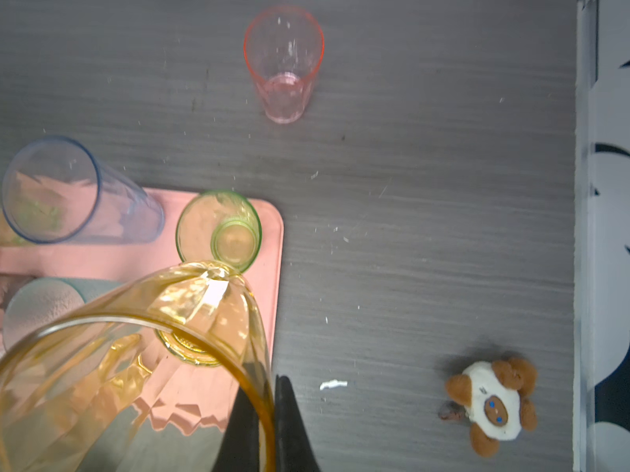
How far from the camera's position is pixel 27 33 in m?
0.331

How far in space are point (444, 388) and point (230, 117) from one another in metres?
0.410

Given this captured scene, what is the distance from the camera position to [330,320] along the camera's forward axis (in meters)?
0.337

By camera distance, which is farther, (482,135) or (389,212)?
(482,135)

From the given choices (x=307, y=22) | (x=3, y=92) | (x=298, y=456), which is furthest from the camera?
(x=3, y=92)

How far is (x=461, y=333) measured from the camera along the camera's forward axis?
35.3 centimetres

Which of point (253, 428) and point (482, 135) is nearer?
point (253, 428)

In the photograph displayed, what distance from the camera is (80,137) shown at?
0.326 meters

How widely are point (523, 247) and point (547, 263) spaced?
0.032 m

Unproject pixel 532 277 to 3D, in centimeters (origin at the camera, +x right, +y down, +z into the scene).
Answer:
(26.4, 4.8, 36.9)

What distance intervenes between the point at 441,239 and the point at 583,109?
25.2 cm

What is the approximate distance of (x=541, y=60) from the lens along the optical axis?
403mm

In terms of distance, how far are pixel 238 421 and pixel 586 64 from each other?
57.2 centimetres

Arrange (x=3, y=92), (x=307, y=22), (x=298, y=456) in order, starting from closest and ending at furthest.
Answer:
1. (x=298, y=456)
2. (x=307, y=22)
3. (x=3, y=92)

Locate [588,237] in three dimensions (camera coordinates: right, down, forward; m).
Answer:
(0.346, 0.002, 0.398)

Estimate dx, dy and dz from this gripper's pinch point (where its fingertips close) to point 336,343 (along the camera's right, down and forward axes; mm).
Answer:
(38, 75, 242)

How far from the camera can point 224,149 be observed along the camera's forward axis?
13.59 inches

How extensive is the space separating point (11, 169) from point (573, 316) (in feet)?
1.985

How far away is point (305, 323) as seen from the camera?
13.10 inches

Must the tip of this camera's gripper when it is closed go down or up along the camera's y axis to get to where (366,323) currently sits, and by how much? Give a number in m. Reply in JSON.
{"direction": "down", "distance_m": 0.051}

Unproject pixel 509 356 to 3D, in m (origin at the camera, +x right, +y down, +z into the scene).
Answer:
(0.229, 0.137, 0.356)

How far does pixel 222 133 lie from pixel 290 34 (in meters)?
0.137

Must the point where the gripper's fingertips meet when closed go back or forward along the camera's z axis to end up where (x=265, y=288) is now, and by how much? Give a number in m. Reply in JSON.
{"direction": "forward", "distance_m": 0.236}

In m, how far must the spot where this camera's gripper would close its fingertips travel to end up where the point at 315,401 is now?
0.271

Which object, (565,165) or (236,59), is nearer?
(236,59)

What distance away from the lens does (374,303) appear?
345 millimetres

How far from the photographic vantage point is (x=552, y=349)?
362 mm
